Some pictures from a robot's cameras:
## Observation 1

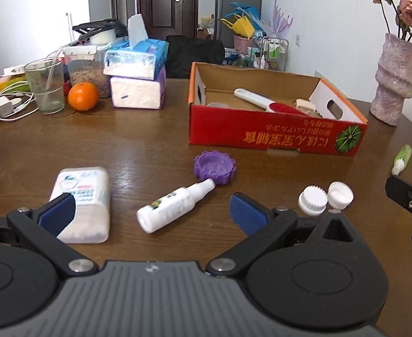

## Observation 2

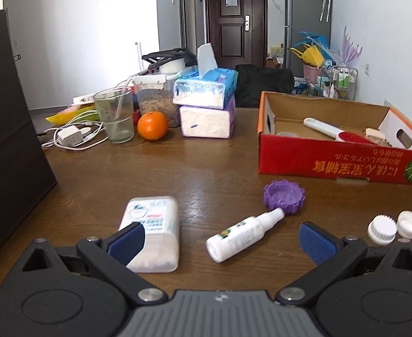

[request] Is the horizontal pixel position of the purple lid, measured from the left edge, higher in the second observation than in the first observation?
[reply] Yes
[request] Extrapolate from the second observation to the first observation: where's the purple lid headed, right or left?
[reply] Left
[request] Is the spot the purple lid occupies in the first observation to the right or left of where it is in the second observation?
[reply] Left
